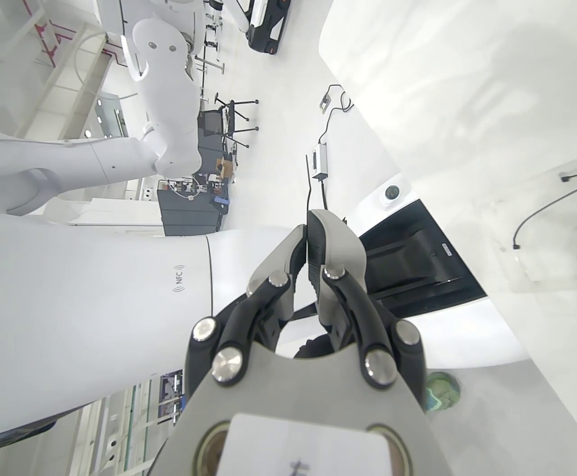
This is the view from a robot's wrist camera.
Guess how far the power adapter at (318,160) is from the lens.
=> Approx. 1.548 m
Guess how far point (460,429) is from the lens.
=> Approx. 0.806 m
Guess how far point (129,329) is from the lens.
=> Approx. 0.249 m
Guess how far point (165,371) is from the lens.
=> Approx. 0.289 m
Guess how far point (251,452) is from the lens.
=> Approx. 0.045 m
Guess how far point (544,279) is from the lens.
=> Approx. 0.189 m
